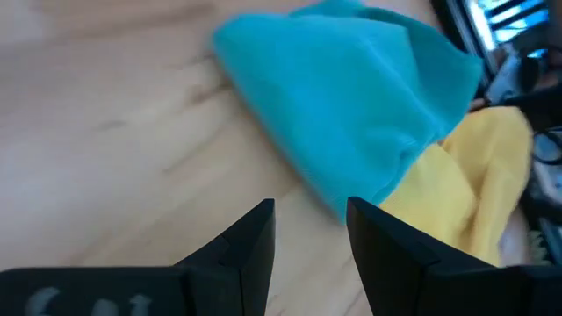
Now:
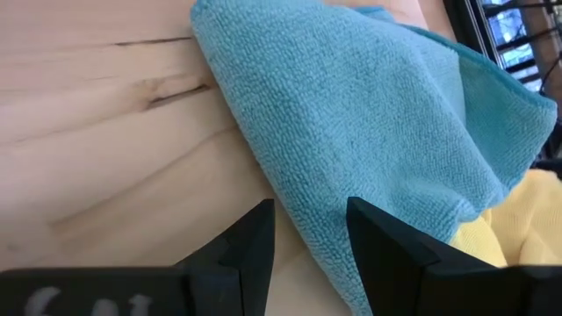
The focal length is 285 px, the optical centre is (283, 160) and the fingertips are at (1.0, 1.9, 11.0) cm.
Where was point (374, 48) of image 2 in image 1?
[329, 44]
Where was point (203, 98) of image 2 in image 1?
[226, 93]
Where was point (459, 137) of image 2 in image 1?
[403, 94]
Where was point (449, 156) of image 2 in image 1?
[397, 109]
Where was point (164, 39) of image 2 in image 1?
[198, 59]
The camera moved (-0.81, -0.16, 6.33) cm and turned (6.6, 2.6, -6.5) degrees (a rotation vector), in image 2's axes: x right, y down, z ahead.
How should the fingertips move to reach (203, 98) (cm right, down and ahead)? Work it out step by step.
Same point in image 1: (226, 93)
Lens distortion: small, but the shift is too small to rely on once the turn is undone
Depth ≈ 10.3 cm
Right of the camera = (x - centre x) × depth / focal length = (203 - 283) × 10.3 / 285 = -2.9 cm
Down from the camera = (y - centre y) × depth / focal length = (98 - 160) × 10.3 / 285 = -2.2 cm
From the fingertips = (right, down, depth) - fingertips = (-2.9, -2.2, 10.3) - (1.0, 1.9, 11.0) = (-3.9, -4.1, -0.7) cm
Is that point where the fingertips would close? no
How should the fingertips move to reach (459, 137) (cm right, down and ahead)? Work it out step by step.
Same point in image 1: (403, 94)
Lens distortion: small
Corrected for the turn = (403, 94) rotated by (-6.6, -2.6, 6.5) degrees = (391, 141)
Shift in x = 391 - 459 = -68 px
Pixels from centre = 391 - 283 = 108 px
Depth = (focal length × move right - pixels from centre × move ahead) / shift = (285 × (-0.81) - 108 × 6.33) / (-68) = (-230.85 - 683.64) / (-68) = -914.49 / (-68) = 13.4 cm
Right of the camera = (x - centre x) × depth / focal length = (459 - 283) × 13.4 / 285 = 8.3 cm
Down from the camera = (y - centre y) × depth / focal length = (137 - 160) × 13.4 / 285 = -1.1 cm
From the fingertips = (right, down, depth) - fingertips = (8.3, -1.1, 13.4) - (1.0, 1.9, 11.0) = (7.3, -3.0, 2.4) cm
Is that point where the fingertips would close? no
